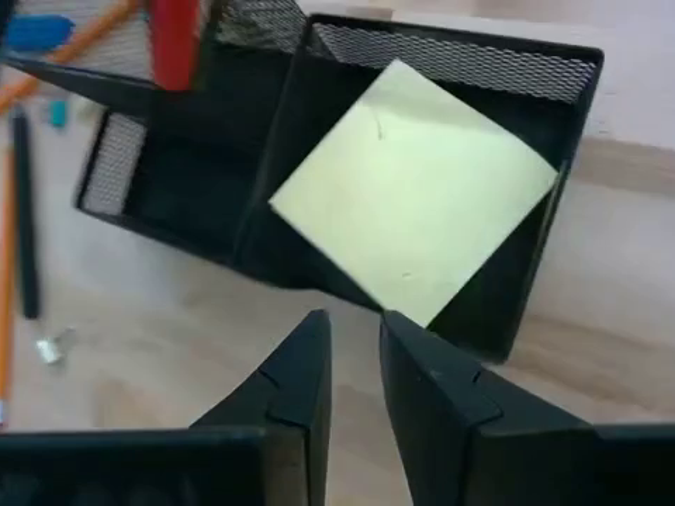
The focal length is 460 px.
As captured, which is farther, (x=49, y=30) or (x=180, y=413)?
(x=49, y=30)

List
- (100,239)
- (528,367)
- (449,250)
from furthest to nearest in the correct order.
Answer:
(100,239), (528,367), (449,250)

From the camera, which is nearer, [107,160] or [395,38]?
[395,38]

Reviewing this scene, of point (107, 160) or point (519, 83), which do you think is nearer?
point (519, 83)

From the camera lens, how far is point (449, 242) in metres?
0.168

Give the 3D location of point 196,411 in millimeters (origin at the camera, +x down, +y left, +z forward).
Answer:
(82, 73, 234)

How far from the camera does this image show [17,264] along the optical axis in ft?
0.915

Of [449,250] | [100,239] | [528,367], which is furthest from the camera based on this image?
[100,239]

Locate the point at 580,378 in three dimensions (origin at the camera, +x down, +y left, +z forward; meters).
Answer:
(0.049, -0.095, 0.183)

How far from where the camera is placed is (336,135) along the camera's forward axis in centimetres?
18.1

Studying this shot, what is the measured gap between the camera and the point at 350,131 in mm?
180

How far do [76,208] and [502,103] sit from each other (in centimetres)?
23.8

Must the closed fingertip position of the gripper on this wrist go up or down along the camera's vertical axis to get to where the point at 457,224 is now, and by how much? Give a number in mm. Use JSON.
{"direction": "up", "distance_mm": 29}

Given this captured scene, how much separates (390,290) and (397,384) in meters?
0.077

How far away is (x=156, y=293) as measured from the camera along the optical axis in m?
0.247

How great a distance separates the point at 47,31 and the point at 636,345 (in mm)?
361

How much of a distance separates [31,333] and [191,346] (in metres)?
0.117

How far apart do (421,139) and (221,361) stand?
0.476 ft

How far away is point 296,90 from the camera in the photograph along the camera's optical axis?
18.3 cm

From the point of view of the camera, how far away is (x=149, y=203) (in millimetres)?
252

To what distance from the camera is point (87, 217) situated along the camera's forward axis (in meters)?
0.266

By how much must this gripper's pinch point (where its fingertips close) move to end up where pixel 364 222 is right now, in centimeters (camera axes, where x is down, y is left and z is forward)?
(-3.0, -0.4, 6.4)

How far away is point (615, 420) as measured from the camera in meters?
0.178

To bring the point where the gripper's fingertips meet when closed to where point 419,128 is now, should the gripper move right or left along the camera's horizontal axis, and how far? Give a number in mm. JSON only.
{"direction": "right", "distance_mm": 24}

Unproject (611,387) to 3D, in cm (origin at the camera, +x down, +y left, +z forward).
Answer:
(5.2, -10.5, 18.0)

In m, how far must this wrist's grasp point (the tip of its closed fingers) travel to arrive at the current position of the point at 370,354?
0.103

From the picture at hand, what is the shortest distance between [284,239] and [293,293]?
0.041 metres
